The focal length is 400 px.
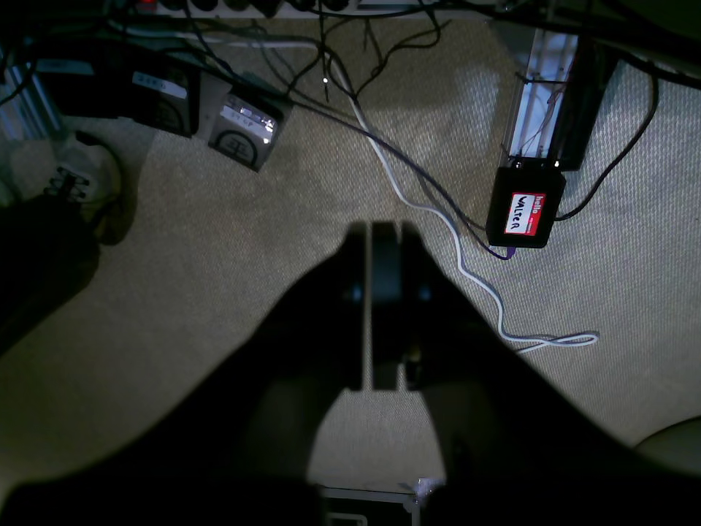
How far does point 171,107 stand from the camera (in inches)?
26.09

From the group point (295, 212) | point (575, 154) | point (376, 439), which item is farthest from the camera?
point (376, 439)

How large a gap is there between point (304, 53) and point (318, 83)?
0.046 metres

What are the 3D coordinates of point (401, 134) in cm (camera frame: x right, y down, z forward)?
(8.8, -21.5, 66.4)

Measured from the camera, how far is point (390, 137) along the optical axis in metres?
0.670

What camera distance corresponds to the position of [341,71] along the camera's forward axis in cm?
62.0

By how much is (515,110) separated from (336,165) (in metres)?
0.308

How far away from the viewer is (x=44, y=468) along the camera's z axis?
1647 millimetres

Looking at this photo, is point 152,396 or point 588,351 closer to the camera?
point 588,351

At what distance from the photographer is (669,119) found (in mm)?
595

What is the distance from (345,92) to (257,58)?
14.2 centimetres

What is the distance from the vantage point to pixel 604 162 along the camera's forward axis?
2.143 ft

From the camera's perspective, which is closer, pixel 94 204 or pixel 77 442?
pixel 94 204

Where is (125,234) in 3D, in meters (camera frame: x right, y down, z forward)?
(-0.473, -0.061, 0.875)

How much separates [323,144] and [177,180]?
0.295 m

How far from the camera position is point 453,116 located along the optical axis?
2.075 feet

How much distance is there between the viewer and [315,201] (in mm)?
763

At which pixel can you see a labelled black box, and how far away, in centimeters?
(525, 212), 61.2 centimeters
